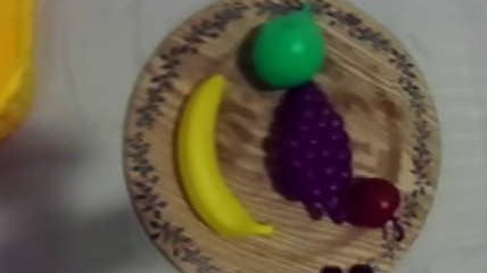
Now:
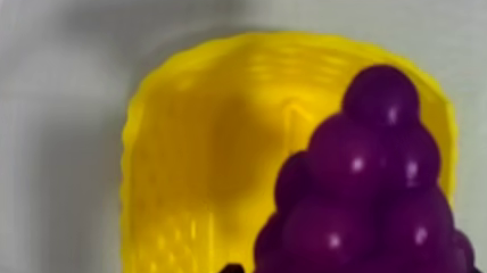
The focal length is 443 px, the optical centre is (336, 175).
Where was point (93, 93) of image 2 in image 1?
out of view
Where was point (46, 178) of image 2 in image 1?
out of view
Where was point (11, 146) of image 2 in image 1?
out of view
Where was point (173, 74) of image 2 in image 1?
out of view
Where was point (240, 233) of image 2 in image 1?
out of view
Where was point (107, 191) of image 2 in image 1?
out of view
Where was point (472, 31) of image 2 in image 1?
out of view
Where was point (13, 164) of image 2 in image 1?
out of view
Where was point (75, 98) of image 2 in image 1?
out of view
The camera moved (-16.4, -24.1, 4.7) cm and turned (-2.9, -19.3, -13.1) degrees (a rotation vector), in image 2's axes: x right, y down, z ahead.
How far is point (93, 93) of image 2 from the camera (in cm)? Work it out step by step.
Match in image 1: out of view, so can't triangulate
Depth ≈ 34.1 cm
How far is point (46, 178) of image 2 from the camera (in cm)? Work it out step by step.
Match in image 1: out of view, so can't triangulate
Depth ≈ 34.3 cm
